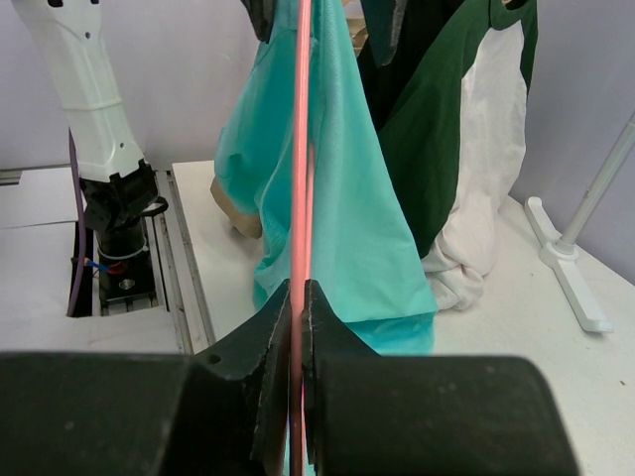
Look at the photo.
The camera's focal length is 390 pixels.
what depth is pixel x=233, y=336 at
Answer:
The depth is 0.09 m.
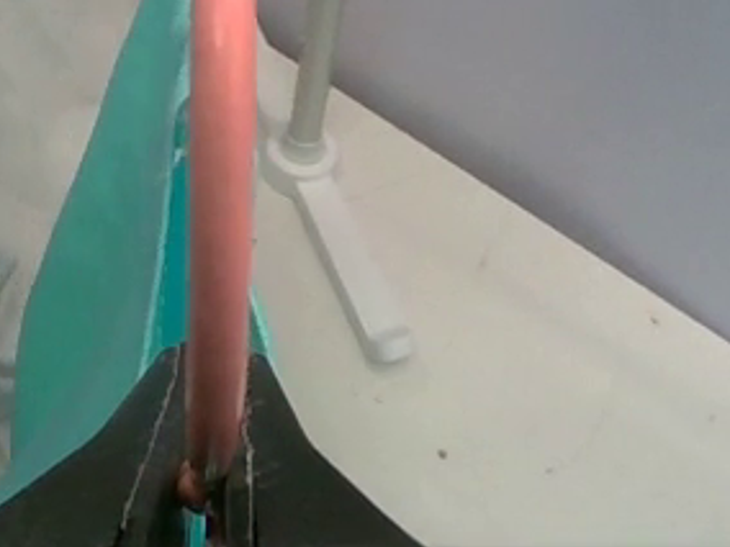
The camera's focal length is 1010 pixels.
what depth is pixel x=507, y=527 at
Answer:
The depth is 0.67 m.
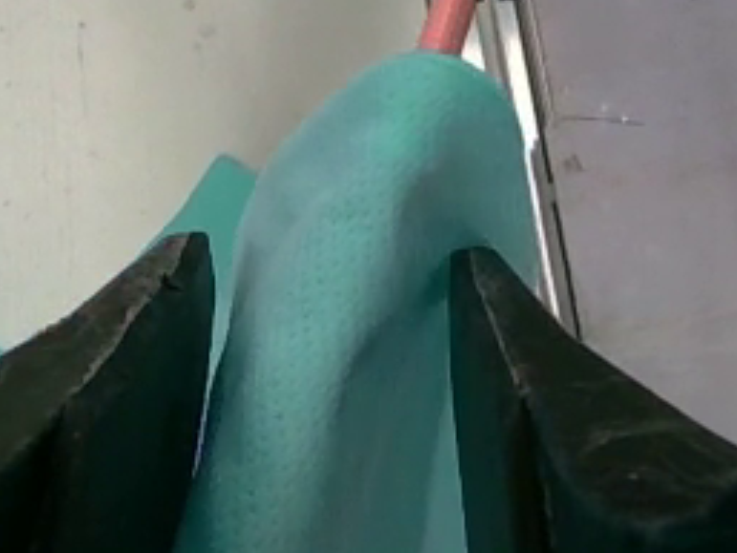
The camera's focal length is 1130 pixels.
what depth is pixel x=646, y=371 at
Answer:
The depth is 0.48 m.
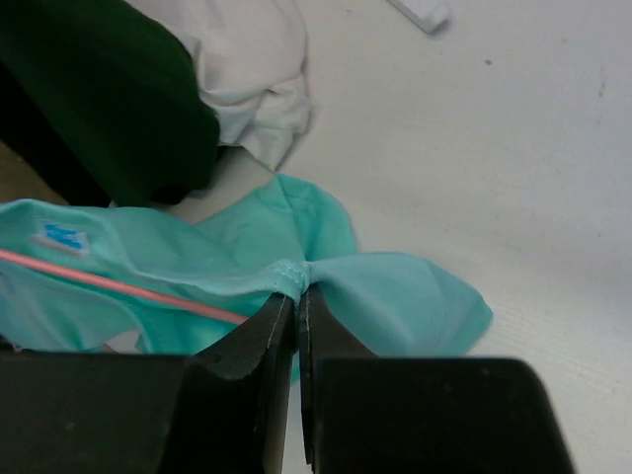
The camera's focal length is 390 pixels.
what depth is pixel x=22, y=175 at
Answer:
The depth is 0.43 m.
